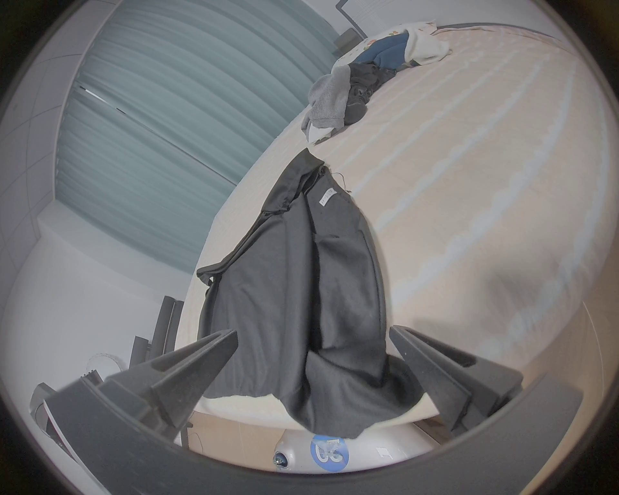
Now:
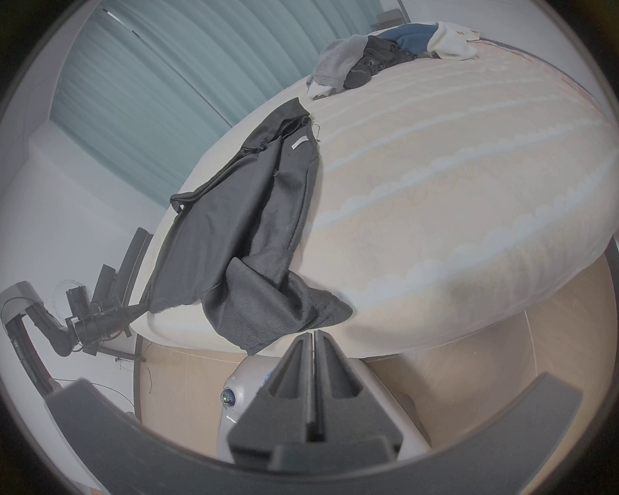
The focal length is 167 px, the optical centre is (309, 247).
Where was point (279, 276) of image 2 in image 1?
[378, 369]
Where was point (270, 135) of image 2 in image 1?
[290, 194]
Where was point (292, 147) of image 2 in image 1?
[321, 203]
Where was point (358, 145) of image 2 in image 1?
[402, 191]
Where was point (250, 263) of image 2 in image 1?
[336, 360]
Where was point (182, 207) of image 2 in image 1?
[212, 279]
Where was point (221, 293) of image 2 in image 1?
[303, 393]
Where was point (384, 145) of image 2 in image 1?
[431, 186]
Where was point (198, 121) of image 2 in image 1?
[202, 186]
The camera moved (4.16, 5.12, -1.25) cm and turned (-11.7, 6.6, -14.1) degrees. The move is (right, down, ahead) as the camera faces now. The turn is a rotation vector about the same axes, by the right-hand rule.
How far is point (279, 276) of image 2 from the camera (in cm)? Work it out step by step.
Match in image 1: (378, 369)
Lens distortion: too large to triangulate
Depth by eye ≈ 13.1 cm
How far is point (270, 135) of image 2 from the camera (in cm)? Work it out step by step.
Match in image 1: (290, 194)
Lens distortion: too large to triangulate
Depth by eye ≈ 28.7 cm
